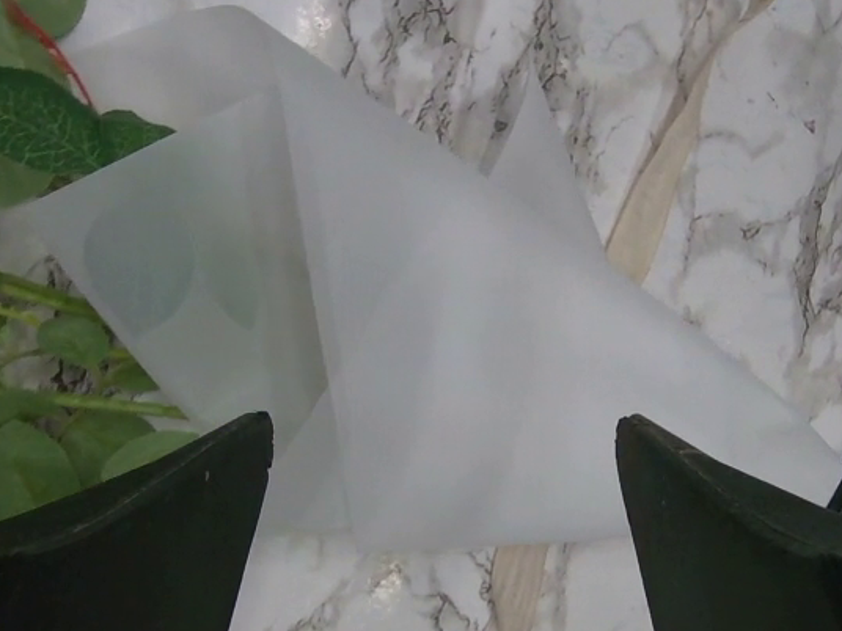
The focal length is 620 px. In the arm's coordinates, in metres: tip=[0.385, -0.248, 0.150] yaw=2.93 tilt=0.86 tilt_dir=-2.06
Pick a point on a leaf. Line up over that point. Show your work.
Leaf: at (161, 438)
Where the gripper would land: (390, 395)
Offset right in the picture: about -0.077 m
Offset up in the picture: about -0.017 m
Picture right, in the arm's axes = (cos(yaw), sin(yaw)) = (cos(2.93), sin(2.93)) = (-0.978, 0.210)
Picture up, in the arm's axes = (-sin(yaw), cos(yaw)) = (-0.210, -0.978)
Move = offset right * picture right + offset up * picture up = -0.077 * (-0.978, 0.210) + (-0.017) * (-0.210, -0.978) = (0.079, 0.000) m
Target = tip + move = (0.385, -0.248) + (0.079, 0.000) = (0.464, -0.248) m
Distance to move = sqrt(0.079^2 + 0.000^2) = 0.079 m
Lined up before moving (within 0.02 m)? 0.079 >= 0.02, so no
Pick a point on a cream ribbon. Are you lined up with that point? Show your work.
Cream ribbon: at (517, 570)
Where the gripper would land: (390, 395)
Offset right in the picture: about 0.076 m
Offset up in the picture: about -0.100 m
Picture right, in the arm's axes = (cos(yaw), sin(yaw)) = (cos(2.93), sin(2.93)) = (-0.978, 0.210)
Picture up, in the arm's axes = (-sin(yaw), cos(yaw)) = (-0.210, -0.978)
Move = offset right * picture right + offset up * picture up = 0.076 * (-0.978, 0.210) + (-0.100) * (-0.210, -0.978) = (-0.053, 0.114) m
Target = tip + move = (0.385, -0.248) + (-0.053, 0.114) = (0.332, -0.134) m
Distance to move = sqrt((-0.053)^2 + 0.114^2) = 0.126 m
Lined up (within 0.02 m)? 0.126 >= 0.02, so no
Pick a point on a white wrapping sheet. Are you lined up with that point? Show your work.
White wrapping sheet: at (241, 297)
Where the gripper would land: (390, 395)
Offset right in the picture: about -0.048 m
Offset up in the picture: about 0.034 m
Picture right, in the arm's axes = (cos(yaw), sin(yaw)) = (cos(2.93), sin(2.93)) = (-0.978, 0.210)
Picture up, in the arm's axes = (-sin(yaw), cos(yaw)) = (-0.210, -0.978)
Move = offset right * picture right + offset up * picture up = -0.048 * (-0.978, 0.210) + 0.034 * (-0.210, -0.978) = (0.040, -0.043) m
Target = tip + move = (0.385, -0.248) + (0.040, -0.043) = (0.425, -0.291) m
Distance to move = sqrt(0.040^2 + (-0.043)^2) = 0.059 m
Lined up (within 0.02 m)? 0.059 >= 0.02, so no
